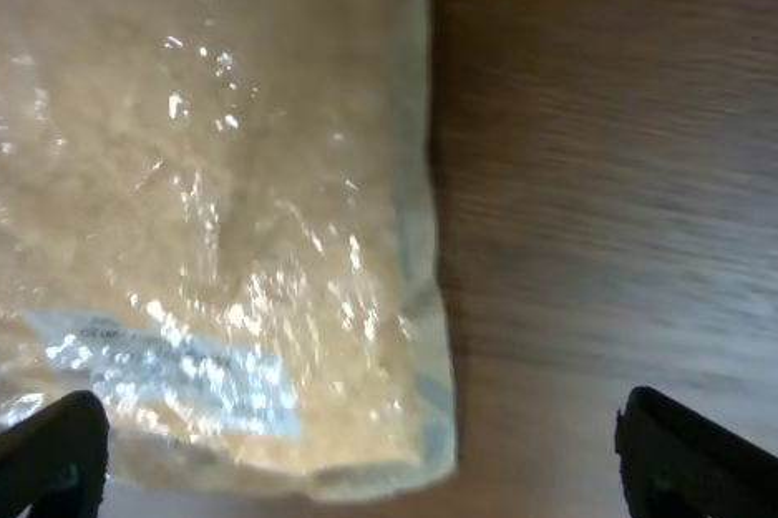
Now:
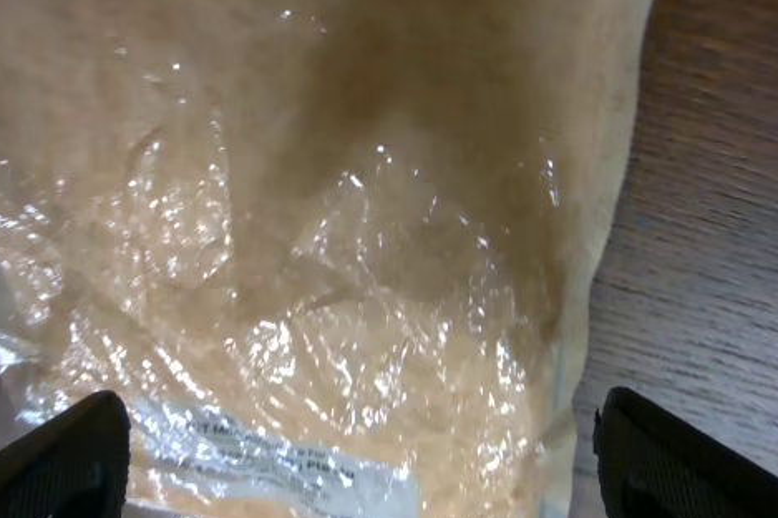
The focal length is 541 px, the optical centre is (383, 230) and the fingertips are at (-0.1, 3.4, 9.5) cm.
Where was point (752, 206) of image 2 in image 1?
[568, 49]
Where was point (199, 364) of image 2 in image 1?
[70, 266]
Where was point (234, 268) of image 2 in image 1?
[70, 158]
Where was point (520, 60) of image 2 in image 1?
out of view
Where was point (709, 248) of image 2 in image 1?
[533, 96]
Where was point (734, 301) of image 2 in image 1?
[571, 154]
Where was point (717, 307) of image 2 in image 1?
[557, 163]
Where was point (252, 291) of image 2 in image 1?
[92, 179]
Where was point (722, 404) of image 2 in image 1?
[583, 265]
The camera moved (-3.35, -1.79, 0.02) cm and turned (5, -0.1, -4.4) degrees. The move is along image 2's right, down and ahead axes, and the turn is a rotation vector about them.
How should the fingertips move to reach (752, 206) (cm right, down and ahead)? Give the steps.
Match in image 1: (568, 49)
Lens distortion: small
Without the rotation = (568, 49) rotated by (-5, 0.1, 4.4) degrees = (576, 114)
Parallax in x = 576 - 752 = -176 px
Pixels from centre = 576 - 383 = 193 px
Depth = (focal length * move right - pixels from centre * move ahead) / parallax = (541 * (-3.35) - 193 * 0.02) / (-176) = (-1812.35 - 3.86) / (-176) = -1816.21 / (-176) = 10.3 cm
Right of the camera = (x - centre x) * depth / focal length = (752 - 383) * 10.3 / 541 = 7.0 cm
Down from the camera = (y - centre y) * depth / focal length = (206 - 230) * 10.3 / 541 = -0.5 cm
From the fingertips = (right, down, depth) - fingertips = (7.0, -0.5, 10.3) - (-0.1, 3.4, 9.5) = (7.1, -3.9, 0.8) cm
Between the fingers? no
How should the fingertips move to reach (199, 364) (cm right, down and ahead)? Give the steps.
Match in image 1: (70, 266)
Lens distortion: small
Without the rotation = (70, 266) rotated by (-5, 0.1, 4.4) degrees = (65, 289)
Parallax in x = 65 - 199 = -134 px
Pixels from centre = 65 - 383 = -318 px
Depth = (focal length * move right - pixels from centre * move ahead) / parallax = (541 * (-3.35) - (-318) * 0.02) / (-134) = (-1812.35 - (-6.36)) / (-134) = -1805.99 / (-134) = 13.5 cm
Right of the camera = (x - centre x) * depth / focal length = (199 - 383) * 13.5 / 541 = -4.6 cm
Down from the camera = (y - centre y) * depth / focal length = (364 - 230) * 13.5 / 541 = 3.3 cm
From the fingertips = (right, down, depth) - fingertips = (-4.6, 3.3, 13.5) - (-0.1, 3.4, 9.5) = (-4.5, -0.1, 4.0) cm
Between the fingers? no
